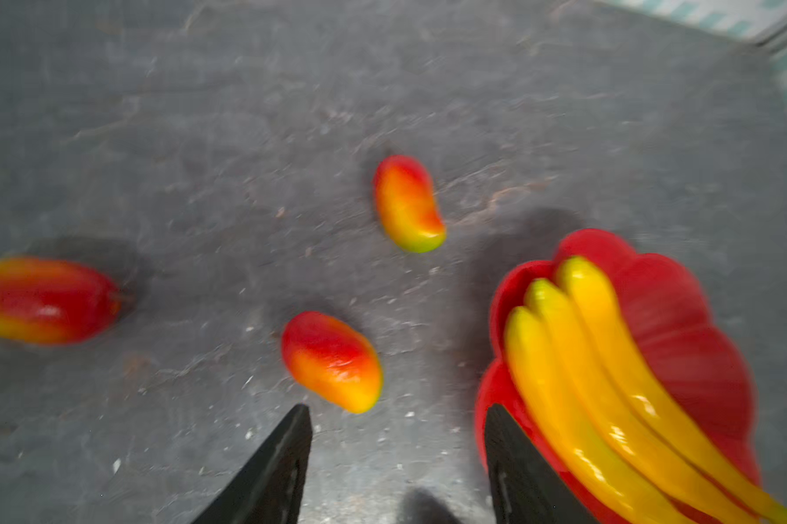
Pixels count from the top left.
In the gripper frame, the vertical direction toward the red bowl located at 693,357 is down.
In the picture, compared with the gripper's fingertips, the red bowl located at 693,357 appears higher.
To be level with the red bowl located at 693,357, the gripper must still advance 13.5 cm.
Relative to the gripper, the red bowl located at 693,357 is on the right.
